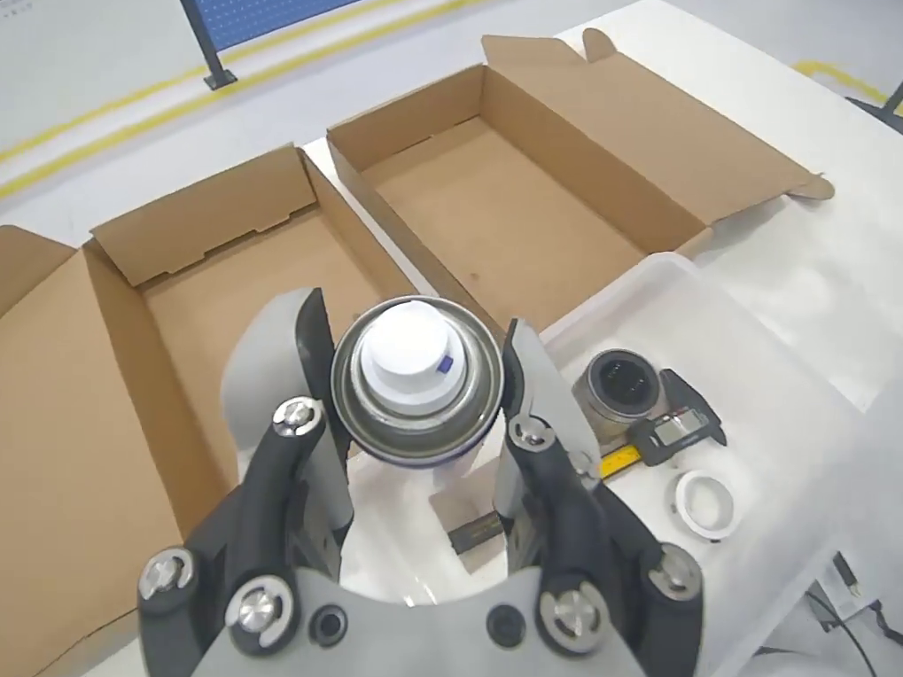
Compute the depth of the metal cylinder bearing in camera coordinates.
The camera is 29.8 cm from the metal cylinder bearing.
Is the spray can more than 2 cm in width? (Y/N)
Y
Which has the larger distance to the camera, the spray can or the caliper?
The farther one is the caliper.
